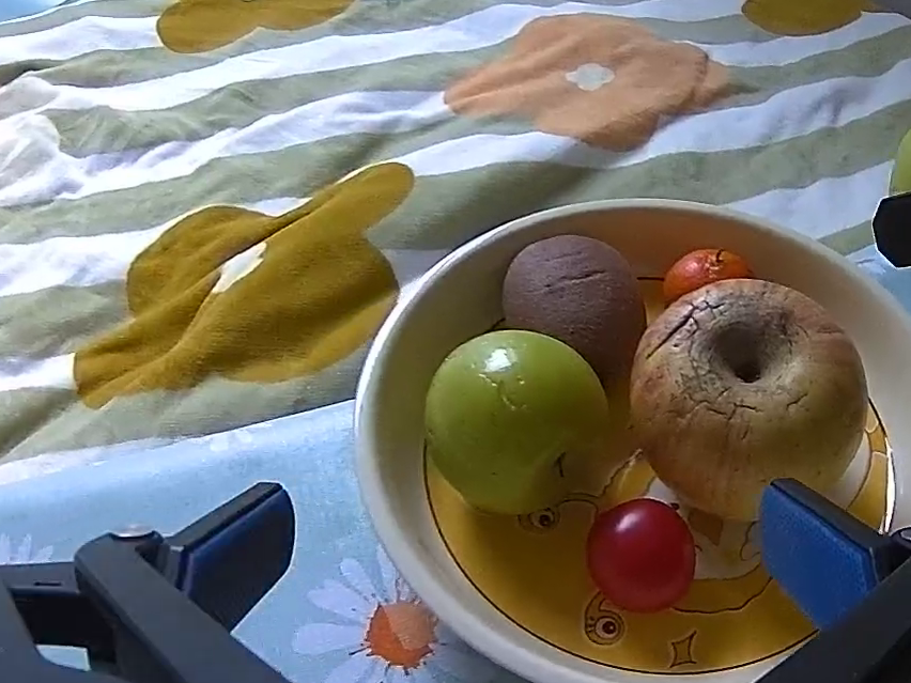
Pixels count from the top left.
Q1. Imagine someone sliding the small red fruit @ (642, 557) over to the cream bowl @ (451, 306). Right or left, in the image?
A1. Left

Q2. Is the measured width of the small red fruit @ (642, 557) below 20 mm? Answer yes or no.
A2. No

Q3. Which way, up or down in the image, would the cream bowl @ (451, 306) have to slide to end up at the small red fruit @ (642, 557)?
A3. Down

